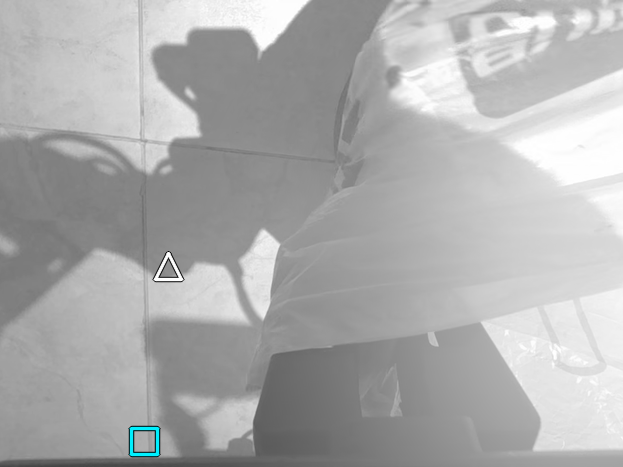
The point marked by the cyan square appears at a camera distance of 17.4in.
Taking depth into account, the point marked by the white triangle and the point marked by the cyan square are 7.9in apart.
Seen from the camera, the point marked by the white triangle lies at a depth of 15.2in.
